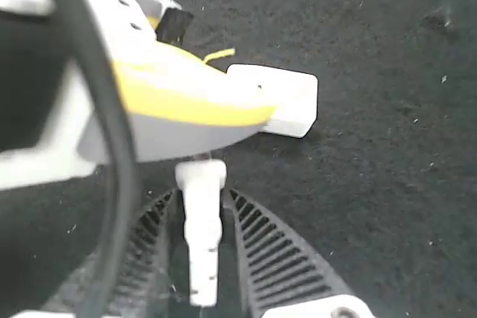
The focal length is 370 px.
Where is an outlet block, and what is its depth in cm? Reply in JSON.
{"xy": [287, 102], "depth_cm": 19.3}
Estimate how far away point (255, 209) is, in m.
0.116
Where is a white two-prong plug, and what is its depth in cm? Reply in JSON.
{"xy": [201, 237], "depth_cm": 11.5}
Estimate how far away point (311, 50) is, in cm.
23.7
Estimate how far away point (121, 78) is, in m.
0.073
